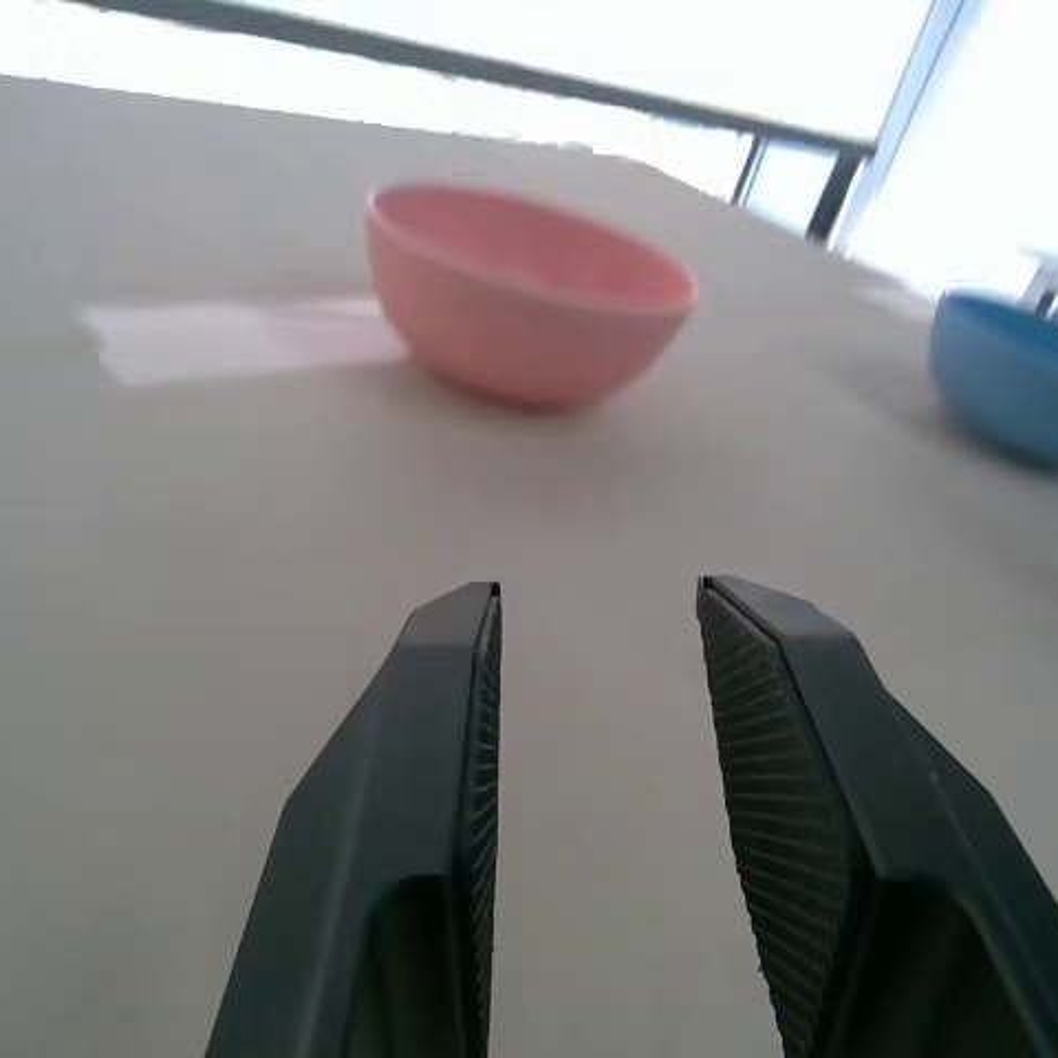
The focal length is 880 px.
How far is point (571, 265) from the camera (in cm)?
43.9
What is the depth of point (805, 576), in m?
0.319
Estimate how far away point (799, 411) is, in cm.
46.6
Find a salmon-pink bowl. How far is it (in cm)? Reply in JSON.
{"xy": [554, 298], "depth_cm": 31.8}
